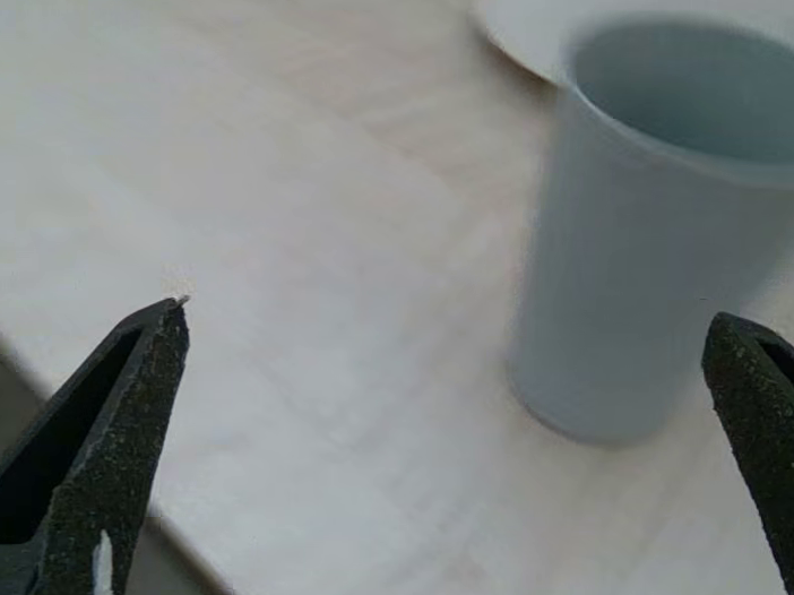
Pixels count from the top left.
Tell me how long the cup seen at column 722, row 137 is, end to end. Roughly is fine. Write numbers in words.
twelve centimetres

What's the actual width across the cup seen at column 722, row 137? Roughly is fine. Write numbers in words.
seven centimetres

